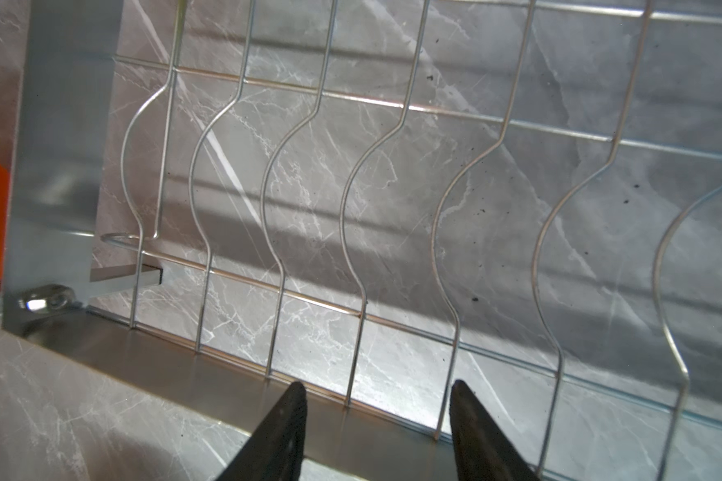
The dish rack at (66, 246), left or right of the fingertips, and how much? Give it in mm.
left by 151
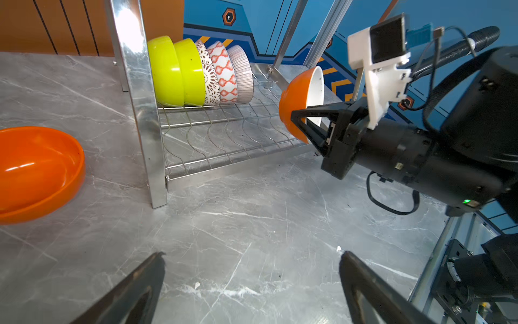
The orange bowl at (42, 161), left or right of the fingertips, and how much? Give it in mm.
left by 268
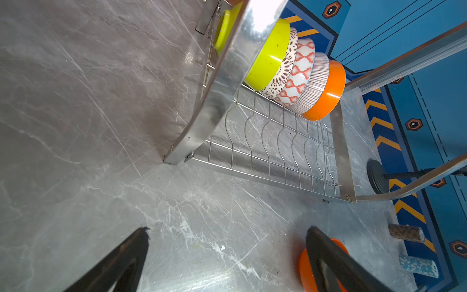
The dish rack at (244, 137), left or right of the fingertips, and how much? Give it in mm.
right by 31
